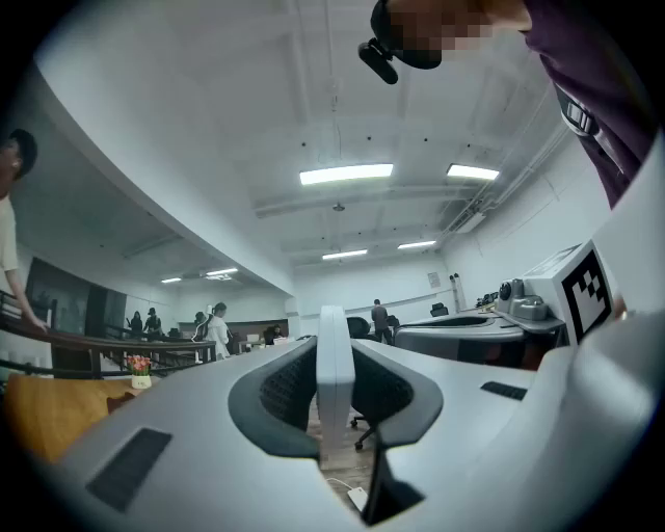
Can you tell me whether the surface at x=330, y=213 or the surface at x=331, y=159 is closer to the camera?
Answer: The surface at x=331, y=159
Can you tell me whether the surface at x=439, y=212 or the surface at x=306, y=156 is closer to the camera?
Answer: The surface at x=306, y=156
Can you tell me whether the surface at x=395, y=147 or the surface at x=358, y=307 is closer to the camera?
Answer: The surface at x=395, y=147
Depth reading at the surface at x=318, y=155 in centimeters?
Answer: Around 259 centimetres
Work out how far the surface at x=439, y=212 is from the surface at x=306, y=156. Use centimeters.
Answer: Around 430 centimetres
